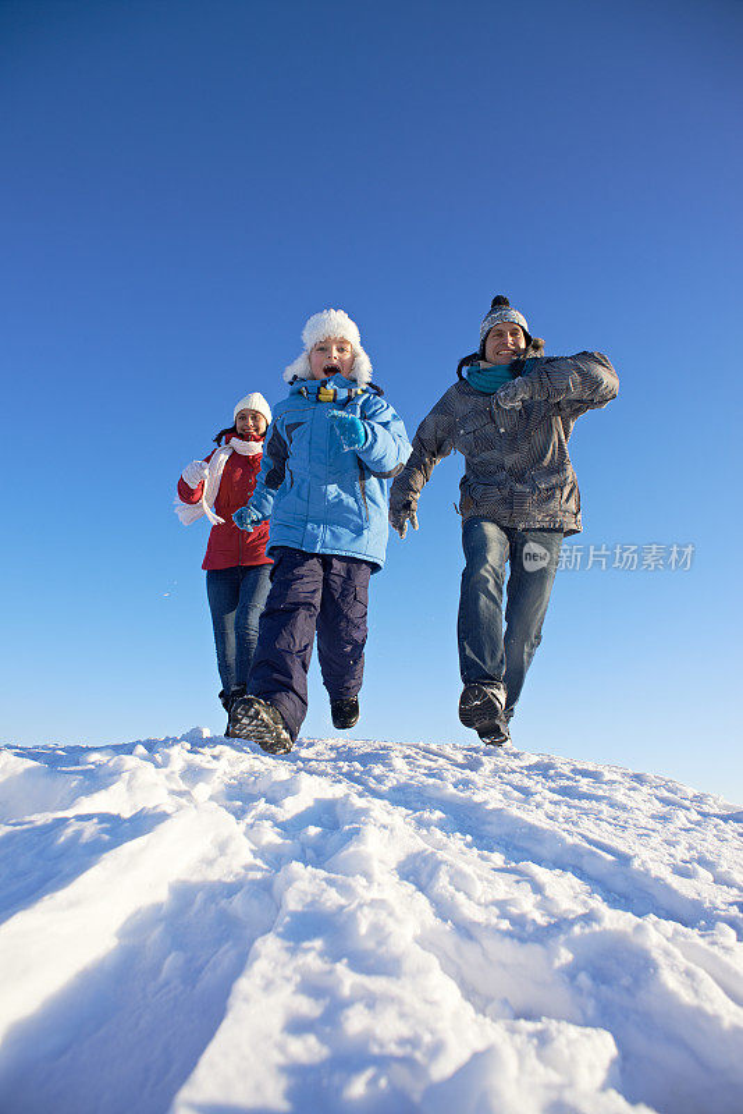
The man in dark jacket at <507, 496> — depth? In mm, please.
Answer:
2358 mm
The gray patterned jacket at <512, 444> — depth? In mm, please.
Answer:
2407 mm
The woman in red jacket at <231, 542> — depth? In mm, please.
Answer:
2865 mm
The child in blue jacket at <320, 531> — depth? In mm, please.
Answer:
2170 mm
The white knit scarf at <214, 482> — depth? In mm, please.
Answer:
3049 mm
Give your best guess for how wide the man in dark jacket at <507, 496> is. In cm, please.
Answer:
64.6 cm
